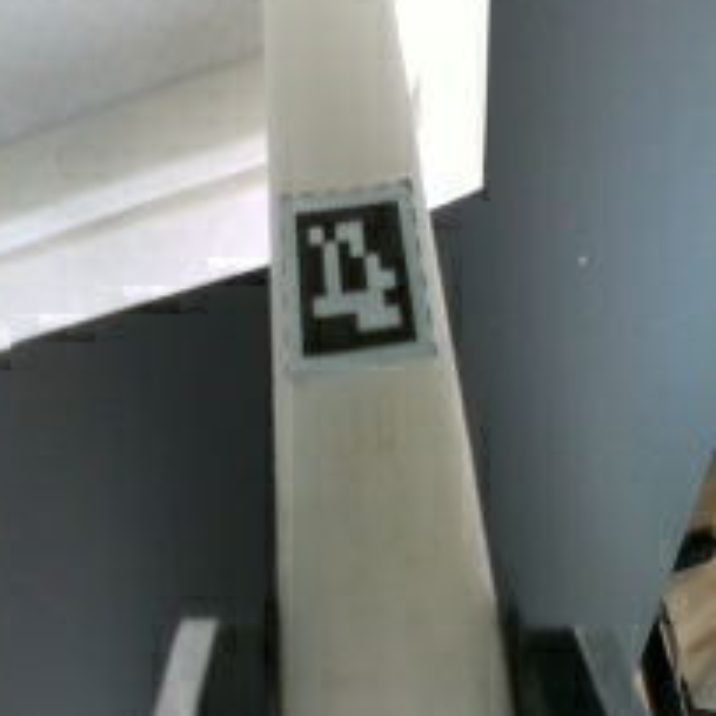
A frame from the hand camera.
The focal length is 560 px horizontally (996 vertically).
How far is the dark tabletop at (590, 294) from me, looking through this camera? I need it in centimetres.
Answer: 26.6
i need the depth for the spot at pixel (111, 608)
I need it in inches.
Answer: 13.6
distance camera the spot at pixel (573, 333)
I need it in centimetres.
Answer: 27.7
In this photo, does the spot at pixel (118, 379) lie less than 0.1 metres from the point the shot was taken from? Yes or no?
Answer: no
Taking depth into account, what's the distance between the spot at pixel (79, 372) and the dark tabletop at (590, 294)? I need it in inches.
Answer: 9.4
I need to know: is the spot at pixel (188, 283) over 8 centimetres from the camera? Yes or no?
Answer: yes
